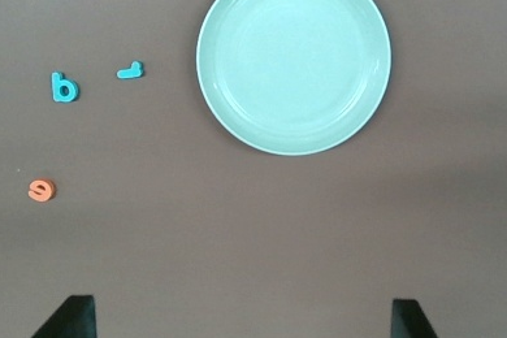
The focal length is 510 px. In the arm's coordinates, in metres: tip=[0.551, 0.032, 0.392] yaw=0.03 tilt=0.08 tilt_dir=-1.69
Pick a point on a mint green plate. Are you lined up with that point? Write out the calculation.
Mint green plate: pixel (294, 46)
Spot straight below the gripper: (272, 110)
Error right in the image ≈ 0.024 m
Error up in the image ≈ 0.069 m
Image right, in the arm's axes = (cos(yaw), sin(yaw)) = (cos(0.03), sin(0.03)) = (1.000, 0.030)
Image up, in the arm's axes = (-sin(yaw), cos(yaw)) = (-0.030, 1.000)
Move = error right × image right + error up × image up = 0.024 × (1.000, 0.030) + 0.069 × (-0.030, 1.000) = (0.022, 0.070) m
New position = tip + move = (0.551, 0.032) + (0.022, 0.070) = (0.573, 0.102) m
Distance to move = √(0.022² + 0.070²) = 0.073 m
Lined up (within 0.02 m)? 0.073 ≥ 0.02, so no
